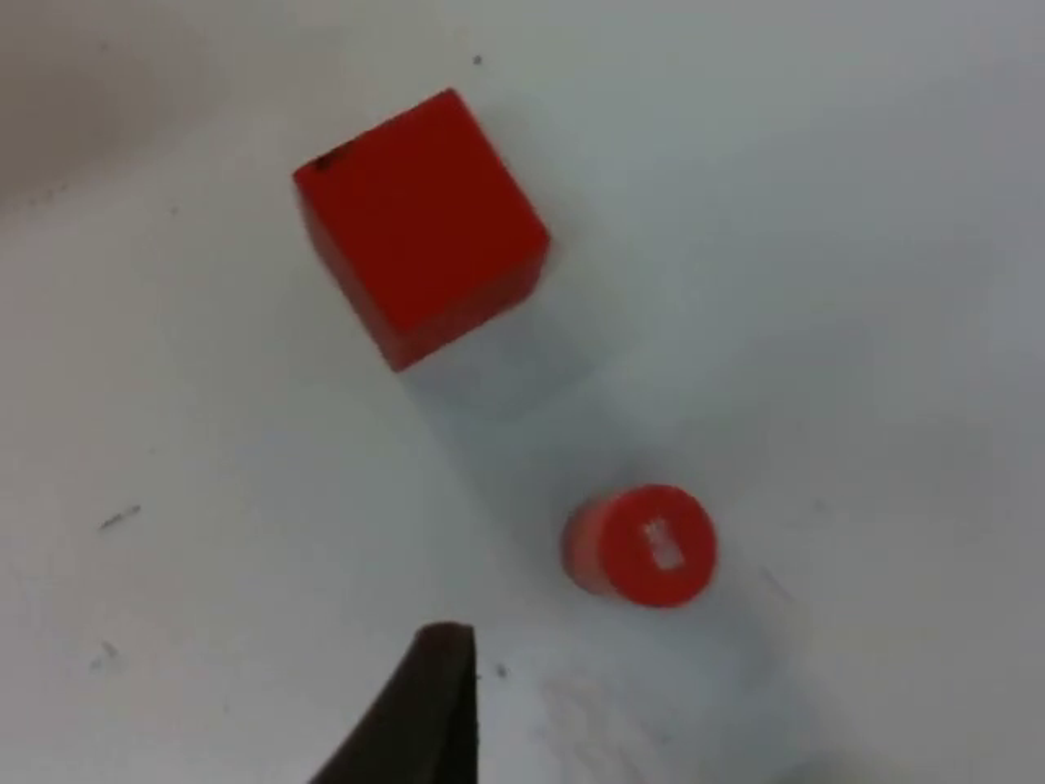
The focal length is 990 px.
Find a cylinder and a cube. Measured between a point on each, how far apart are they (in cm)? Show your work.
Cylinder: at (642, 544), depth ≈ 22.9 cm
Cube: at (420, 226), depth ≈ 24.4 cm
Offset across the image ≈ 9.3 cm
Depth offset = 24.4 - 22.9 = 1.5 cm
Straight-line distance = sqrt(offset across the image^2 + depth offset^2) = sqrt(9.3^2 + 1.5^2) = 9.4 cm
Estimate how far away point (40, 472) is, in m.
0.27
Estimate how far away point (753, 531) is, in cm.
29.4
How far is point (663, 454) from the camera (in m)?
0.29
